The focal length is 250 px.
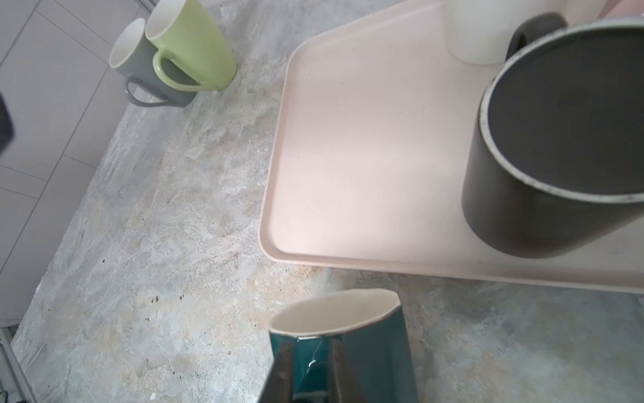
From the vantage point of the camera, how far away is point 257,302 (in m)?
0.26

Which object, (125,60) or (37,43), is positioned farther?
(37,43)

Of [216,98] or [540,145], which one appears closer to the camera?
[540,145]

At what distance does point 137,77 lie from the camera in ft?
1.23

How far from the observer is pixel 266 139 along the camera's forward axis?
336 millimetres

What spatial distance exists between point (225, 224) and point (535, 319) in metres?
0.31

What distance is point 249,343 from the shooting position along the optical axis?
0.806 ft

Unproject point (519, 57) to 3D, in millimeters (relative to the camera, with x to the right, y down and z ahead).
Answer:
(95, -64, 125)

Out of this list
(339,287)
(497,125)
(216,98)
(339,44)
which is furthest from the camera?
(216,98)

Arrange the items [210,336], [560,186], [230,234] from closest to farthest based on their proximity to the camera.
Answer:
1. [560,186]
2. [210,336]
3. [230,234]

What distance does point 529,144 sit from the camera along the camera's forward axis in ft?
0.38

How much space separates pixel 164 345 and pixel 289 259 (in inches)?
7.80

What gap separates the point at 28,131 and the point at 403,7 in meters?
0.72

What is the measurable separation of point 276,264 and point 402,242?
13.2 cm

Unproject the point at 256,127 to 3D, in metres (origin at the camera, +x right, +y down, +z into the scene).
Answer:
(-0.096, -0.099, 0.355)

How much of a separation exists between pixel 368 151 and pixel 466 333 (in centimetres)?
16.9

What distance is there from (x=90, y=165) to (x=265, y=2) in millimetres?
532

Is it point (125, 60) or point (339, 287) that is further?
point (125, 60)

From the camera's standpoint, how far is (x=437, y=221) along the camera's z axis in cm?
21.1

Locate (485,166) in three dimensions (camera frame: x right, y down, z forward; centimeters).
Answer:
(8.2, -1.6, 12.8)

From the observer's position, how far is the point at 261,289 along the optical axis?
261 millimetres

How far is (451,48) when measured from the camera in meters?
0.25

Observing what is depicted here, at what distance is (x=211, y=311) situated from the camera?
0.28 m
